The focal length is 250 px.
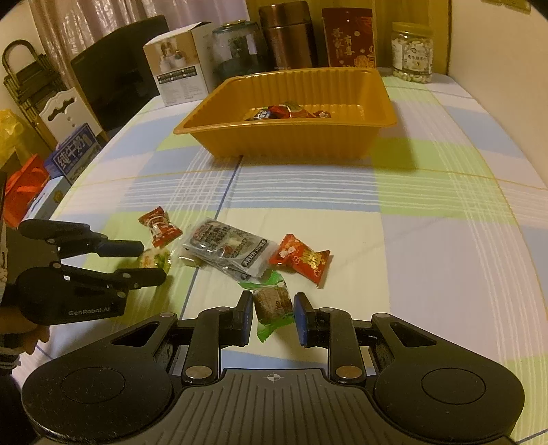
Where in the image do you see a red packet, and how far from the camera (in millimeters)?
(349, 38), 395 millimeters

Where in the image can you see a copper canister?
[288,34]

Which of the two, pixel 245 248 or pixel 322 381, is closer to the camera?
pixel 322 381

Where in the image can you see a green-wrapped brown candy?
(273, 303)

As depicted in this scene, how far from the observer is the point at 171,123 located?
46.8cm

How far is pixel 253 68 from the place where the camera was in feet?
1.565

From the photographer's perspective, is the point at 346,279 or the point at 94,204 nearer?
the point at 346,279

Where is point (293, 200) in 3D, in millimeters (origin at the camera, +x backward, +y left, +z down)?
(-267, -19, -38)

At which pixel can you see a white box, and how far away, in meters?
[178, 72], 0.467 meters

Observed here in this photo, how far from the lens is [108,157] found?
0.441 m

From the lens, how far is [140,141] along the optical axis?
447 mm

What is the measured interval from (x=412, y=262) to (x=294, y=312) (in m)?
0.133

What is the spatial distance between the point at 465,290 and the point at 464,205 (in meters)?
0.103

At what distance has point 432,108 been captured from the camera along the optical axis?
1.156 feet

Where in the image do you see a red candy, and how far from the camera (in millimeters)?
(300, 258), 199 millimeters

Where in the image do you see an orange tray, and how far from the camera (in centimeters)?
[291, 144], 29.1 centimeters

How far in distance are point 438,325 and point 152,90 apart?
36.85 inches

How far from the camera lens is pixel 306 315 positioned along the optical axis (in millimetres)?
97

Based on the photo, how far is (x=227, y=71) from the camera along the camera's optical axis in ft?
1.568

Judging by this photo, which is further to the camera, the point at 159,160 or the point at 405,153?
the point at 159,160

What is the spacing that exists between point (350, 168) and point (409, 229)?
0.104 meters

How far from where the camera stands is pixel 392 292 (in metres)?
0.185

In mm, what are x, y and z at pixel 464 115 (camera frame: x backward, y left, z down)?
(-330, -341, -218)
